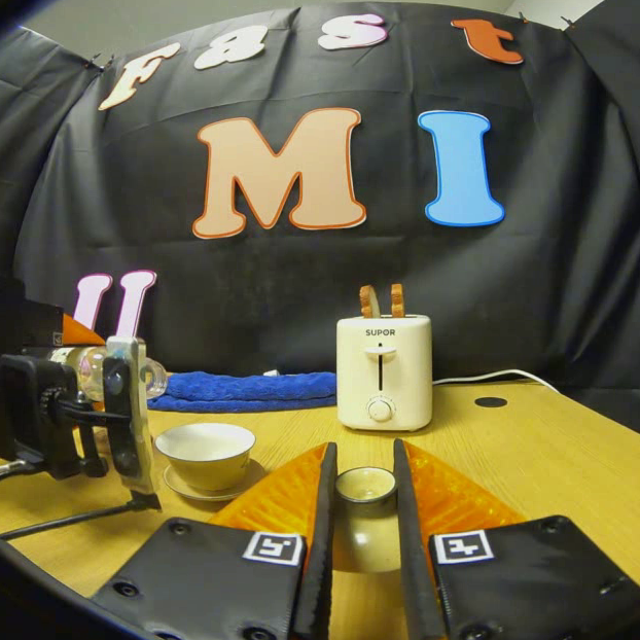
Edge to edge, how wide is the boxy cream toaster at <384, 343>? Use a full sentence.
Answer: Side to side, the width of the boxy cream toaster at <384, 343> is about 5.0 in.
